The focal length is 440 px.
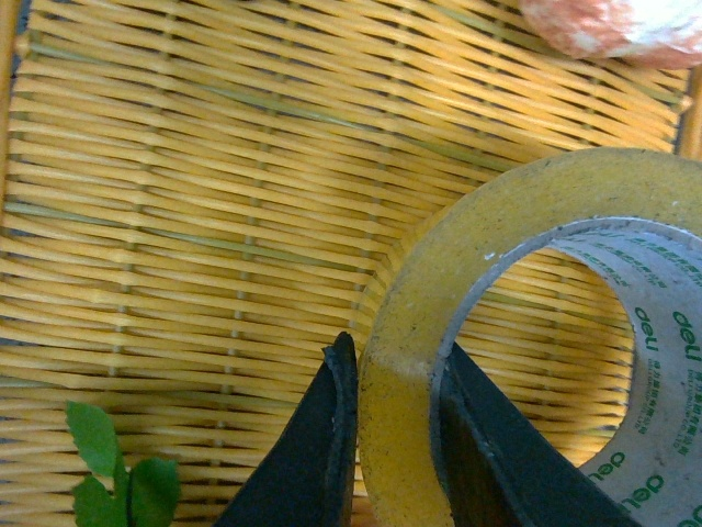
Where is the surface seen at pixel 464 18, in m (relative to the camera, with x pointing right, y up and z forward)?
(0.038, 0.084, 0.145)

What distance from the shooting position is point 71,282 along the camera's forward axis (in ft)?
0.401

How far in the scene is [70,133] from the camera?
0.120 meters

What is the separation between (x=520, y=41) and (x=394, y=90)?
0.050 m

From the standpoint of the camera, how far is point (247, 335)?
0.445ft

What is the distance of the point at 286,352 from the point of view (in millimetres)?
137

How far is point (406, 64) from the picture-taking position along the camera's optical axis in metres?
0.142

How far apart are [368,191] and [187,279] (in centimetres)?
6.2

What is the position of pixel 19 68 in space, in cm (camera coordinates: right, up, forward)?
(-8.9, 5.4, 11.7)

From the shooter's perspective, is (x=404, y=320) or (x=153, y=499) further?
(x=153, y=499)

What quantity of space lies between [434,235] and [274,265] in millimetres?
66

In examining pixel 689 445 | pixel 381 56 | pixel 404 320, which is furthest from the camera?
pixel 381 56

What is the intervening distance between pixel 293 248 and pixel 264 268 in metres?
0.011

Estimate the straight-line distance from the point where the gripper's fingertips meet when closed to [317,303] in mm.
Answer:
43

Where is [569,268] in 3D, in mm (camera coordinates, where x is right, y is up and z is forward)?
(79, 1, 156)

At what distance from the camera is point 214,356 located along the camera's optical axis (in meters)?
0.132

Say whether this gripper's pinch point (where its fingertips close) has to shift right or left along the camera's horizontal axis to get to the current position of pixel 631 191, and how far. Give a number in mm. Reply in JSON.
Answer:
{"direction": "right", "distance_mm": 46}

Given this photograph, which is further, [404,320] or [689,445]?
[689,445]

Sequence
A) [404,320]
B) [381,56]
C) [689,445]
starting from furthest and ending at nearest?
[381,56], [689,445], [404,320]

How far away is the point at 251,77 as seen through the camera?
131 millimetres

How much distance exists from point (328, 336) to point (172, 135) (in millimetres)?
77

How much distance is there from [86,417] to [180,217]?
0.059 m

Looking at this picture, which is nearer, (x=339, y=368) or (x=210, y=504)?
(x=339, y=368)

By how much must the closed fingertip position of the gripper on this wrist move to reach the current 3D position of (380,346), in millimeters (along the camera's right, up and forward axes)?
(-5, 4, -18)

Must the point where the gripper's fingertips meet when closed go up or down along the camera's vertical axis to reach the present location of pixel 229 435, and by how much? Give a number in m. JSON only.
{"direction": "down", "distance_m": 0.032}

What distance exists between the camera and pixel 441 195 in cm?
14.6

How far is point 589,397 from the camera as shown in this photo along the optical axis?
0.160m
